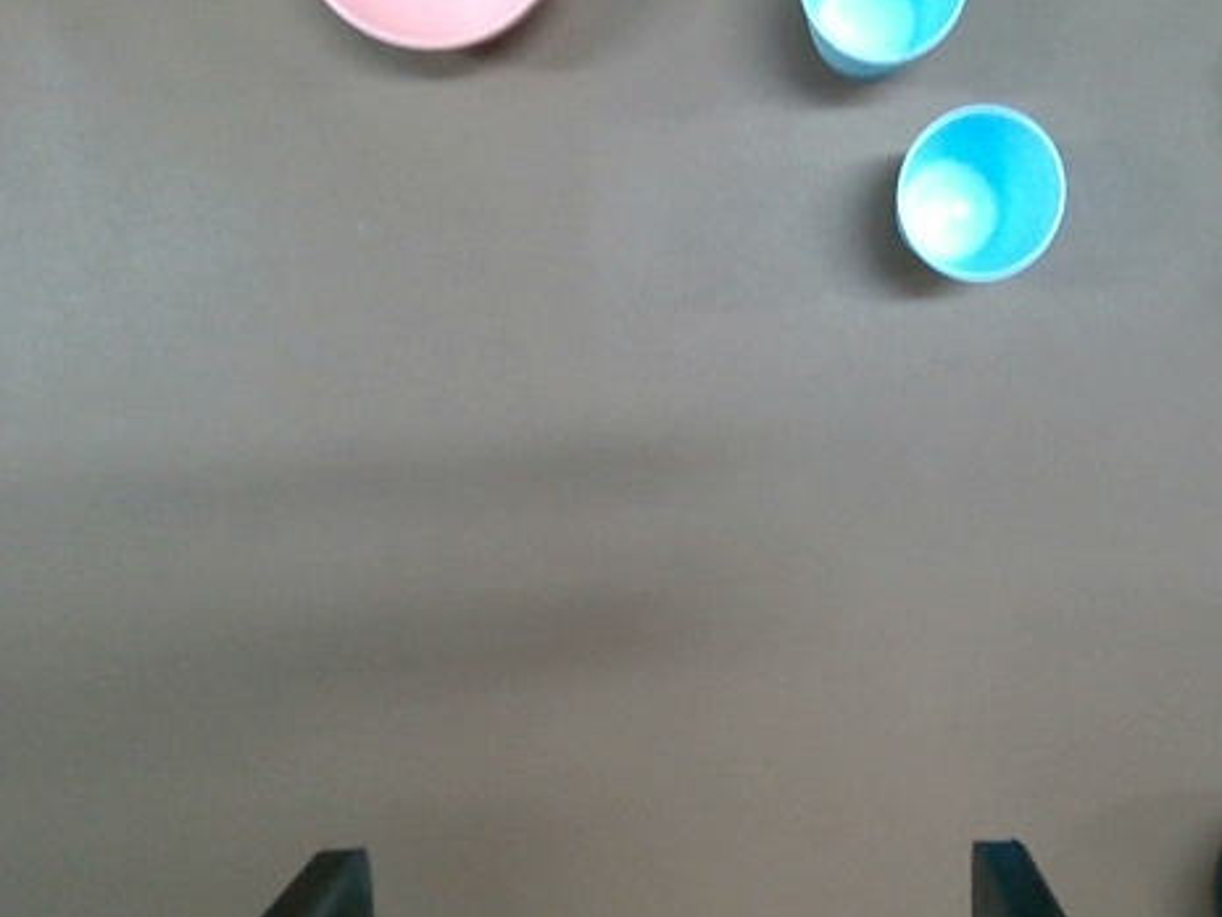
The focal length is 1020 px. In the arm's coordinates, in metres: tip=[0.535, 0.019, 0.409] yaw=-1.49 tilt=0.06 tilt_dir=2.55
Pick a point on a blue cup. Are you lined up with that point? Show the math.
Blue cup: pixel (981, 191)
Spot straight below the gripper: (745, 472)
Offset right in the picture ~ 0.125 m
Offset up in the picture ~ 0.149 m
Picture right, in the arm's axes = (cos(yaw), sin(yaw)) = (cos(-1.49), sin(-1.49)) = (0.081, -0.997)
Picture up, in the arm's axes = (-sin(yaw), cos(yaw)) = (0.997, 0.081)
Move = offset right * picture right + offset up * picture up = 0.125 * (0.081, -0.997) + 0.149 * (0.997, 0.081) = (0.159, -0.113) m
New position = tip + move = (0.535, 0.019) + (0.159, -0.113) = (0.694, -0.094) m
Distance to move = sqrt(0.159**2 + (-0.113)**2) = 0.195 m
Lined up (within 0.02 m)? 0.195 >= 0.02, so no
